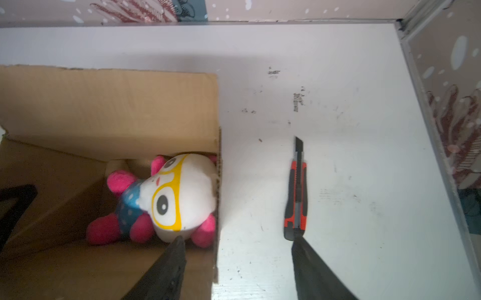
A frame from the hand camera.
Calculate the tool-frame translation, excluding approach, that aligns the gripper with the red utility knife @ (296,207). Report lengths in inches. right: 4.4 inches, then down: 6.1 inches
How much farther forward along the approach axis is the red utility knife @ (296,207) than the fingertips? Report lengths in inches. 7.0 inches
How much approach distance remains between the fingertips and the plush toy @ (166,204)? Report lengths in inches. 3.7 inches
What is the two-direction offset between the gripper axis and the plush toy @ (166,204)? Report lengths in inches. left: 3.5 inches, then down: 2.5 inches
